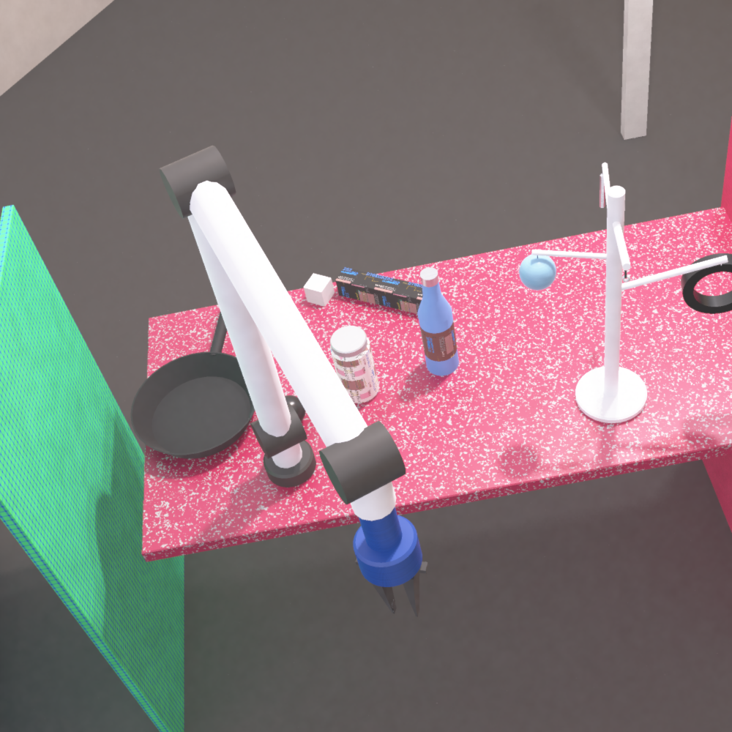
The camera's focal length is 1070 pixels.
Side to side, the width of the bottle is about 6 centimeters.
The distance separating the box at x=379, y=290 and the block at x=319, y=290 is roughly 12 centimeters.
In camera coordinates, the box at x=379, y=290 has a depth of 206 centimeters.
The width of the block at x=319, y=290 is 6 centimeters.
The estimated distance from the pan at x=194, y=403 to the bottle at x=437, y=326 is 49 centimeters.
